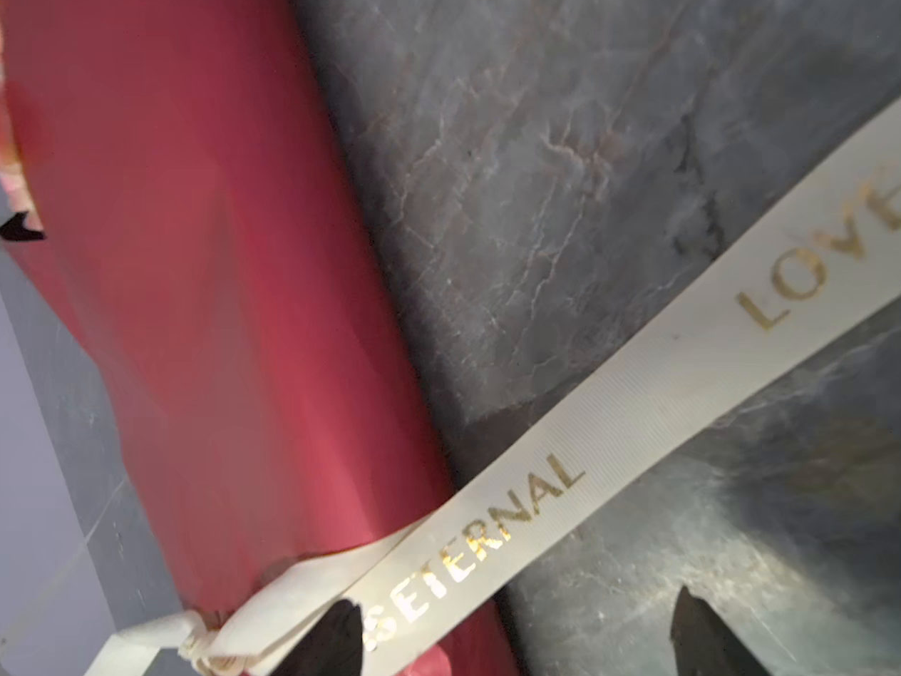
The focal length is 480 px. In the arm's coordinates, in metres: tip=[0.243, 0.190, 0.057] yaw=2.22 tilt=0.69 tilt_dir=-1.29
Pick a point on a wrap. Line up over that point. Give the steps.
Wrap: at (182, 272)
Going straight down, the gripper lands at: (614, 517)
Offset right in the image ≈ -0.125 m
Offset up in the image ≈ 0.059 m
Image right, in the arm's axes = (cos(yaw), sin(yaw)) = (cos(2.22), sin(2.22)) = (-0.605, 0.797)
Image up, in the arm's axes = (-sin(yaw), cos(yaw)) = (-0.797, -0.605)
Move = offset right * image right + offset up * image up = -0.125 * (-0.605, 0.797) + 0.059 * (-0.797, -0.605) = (0.029, -0.135) m
Target = tip + move = (0.243, 0.190) + (0.029, -0.135) = (0.272, 0.055) m
Distance to move = sqrt(0.029^2 + (-0.135)^2) = 0.138 m
Lined up to begin with (within 0.02 m)? 0.138 >= 0.02, so no
